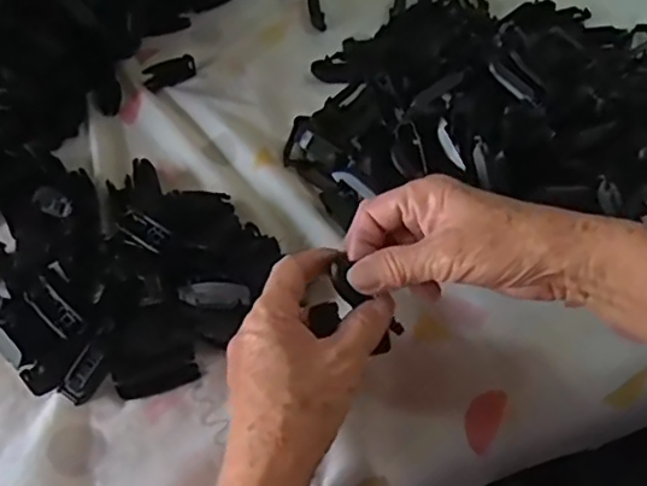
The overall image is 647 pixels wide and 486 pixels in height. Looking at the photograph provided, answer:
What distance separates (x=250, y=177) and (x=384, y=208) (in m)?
0.176

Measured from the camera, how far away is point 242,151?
54.3cm

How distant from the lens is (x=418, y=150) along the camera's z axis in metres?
0.493

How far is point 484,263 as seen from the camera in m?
0.344

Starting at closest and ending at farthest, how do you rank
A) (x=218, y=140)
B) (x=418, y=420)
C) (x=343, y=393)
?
(x=343, y=393), (x=418, y=420), (x=218, y=140)

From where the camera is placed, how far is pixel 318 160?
20.98 inches

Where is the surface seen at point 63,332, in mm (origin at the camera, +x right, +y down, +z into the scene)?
(-159, 55, 418)

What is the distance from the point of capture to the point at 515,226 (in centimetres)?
34.0

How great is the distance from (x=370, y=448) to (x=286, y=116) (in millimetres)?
298

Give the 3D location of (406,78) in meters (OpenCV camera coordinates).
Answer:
(0.067, -0.132, 0.548)

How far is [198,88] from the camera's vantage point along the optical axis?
60.3cm

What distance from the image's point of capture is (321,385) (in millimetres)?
317

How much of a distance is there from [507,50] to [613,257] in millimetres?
241

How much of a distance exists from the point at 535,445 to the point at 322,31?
1.375 feet

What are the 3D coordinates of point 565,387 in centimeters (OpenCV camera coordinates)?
(15.4, 9.2, 42.6)

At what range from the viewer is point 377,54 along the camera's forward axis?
607 mm

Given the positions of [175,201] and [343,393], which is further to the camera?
[175,201]

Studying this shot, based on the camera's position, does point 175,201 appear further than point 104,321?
Yes

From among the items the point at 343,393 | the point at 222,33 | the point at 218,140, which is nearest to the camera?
the point at 343,393

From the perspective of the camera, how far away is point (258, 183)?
20.47 inches

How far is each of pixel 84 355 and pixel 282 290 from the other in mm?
141

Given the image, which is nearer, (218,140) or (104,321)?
(104,321)

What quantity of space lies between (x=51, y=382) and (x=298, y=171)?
0.235m
